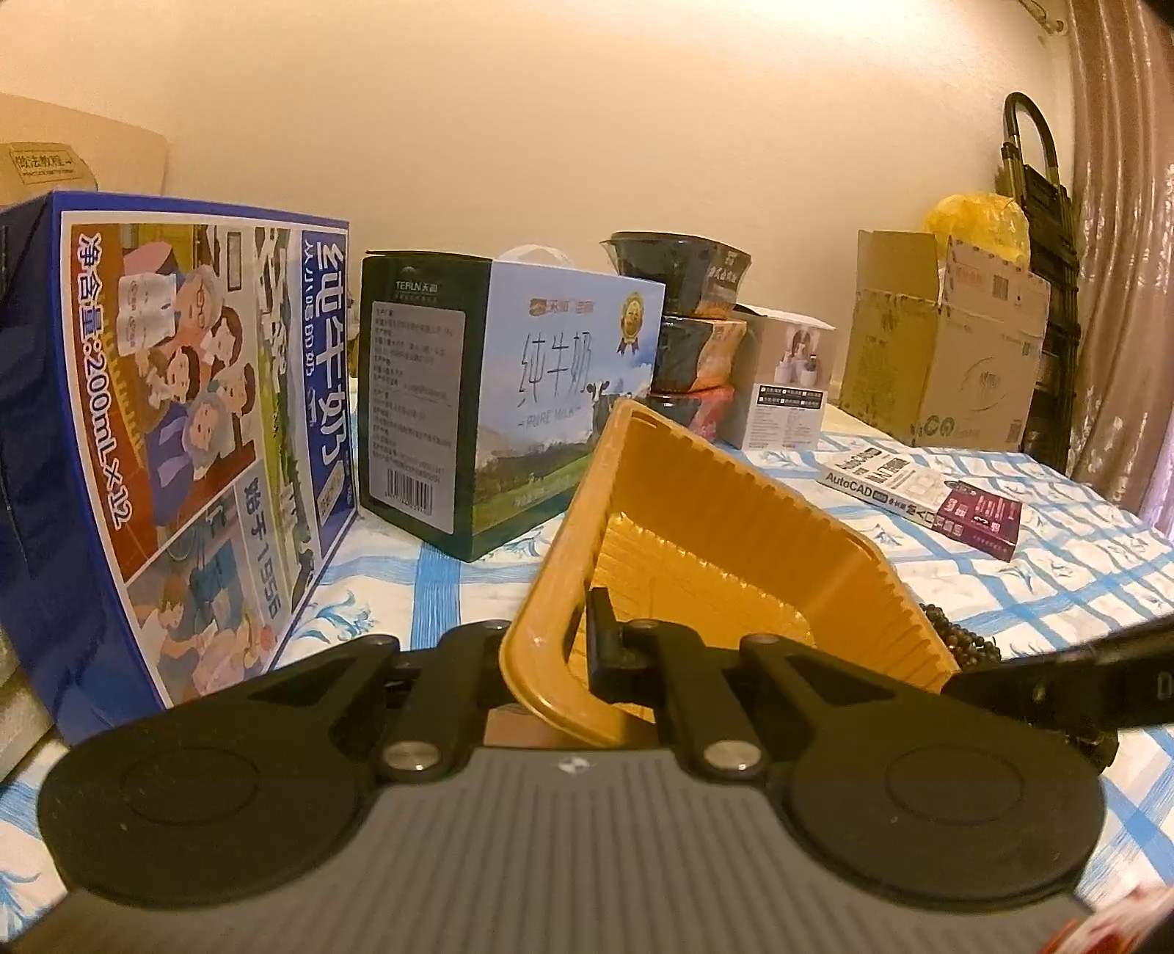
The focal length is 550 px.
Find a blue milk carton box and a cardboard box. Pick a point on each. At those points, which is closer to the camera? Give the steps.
Blue milk carton box: at (177, 488), depth ≈ 15.9 cm
Cardboard box: at (495, 372), depth ≈ 33.4 cm
Depths: 15.9 < 33.4
Closer: blue milk carton box
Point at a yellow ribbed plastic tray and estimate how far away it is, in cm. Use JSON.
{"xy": [690, 538], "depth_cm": 33.9}
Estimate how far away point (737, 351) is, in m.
0.649
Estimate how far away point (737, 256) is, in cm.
58.0
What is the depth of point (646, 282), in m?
0.481
